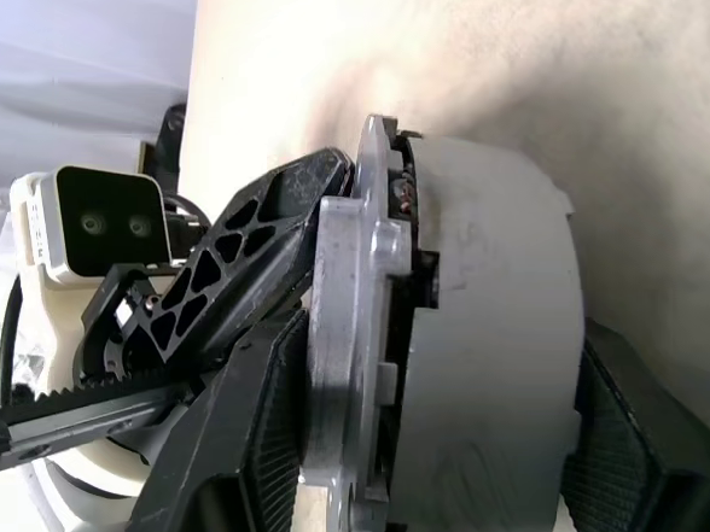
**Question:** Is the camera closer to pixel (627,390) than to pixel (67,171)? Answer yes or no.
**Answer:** yes

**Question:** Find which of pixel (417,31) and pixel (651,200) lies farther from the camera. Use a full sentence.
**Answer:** For pixel (417,31) versus pixel (651,200), the deeper object is pixel (417,31).

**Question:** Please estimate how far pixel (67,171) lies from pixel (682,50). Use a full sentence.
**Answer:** distance from pixel (67,171) to pixel (682,50) is roughly 17.0 centimeters

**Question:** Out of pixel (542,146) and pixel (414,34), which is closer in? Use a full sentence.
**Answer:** In the depth comparison of pixel (542,146) and pixel (414,34), the closer one is pixel (542,146).

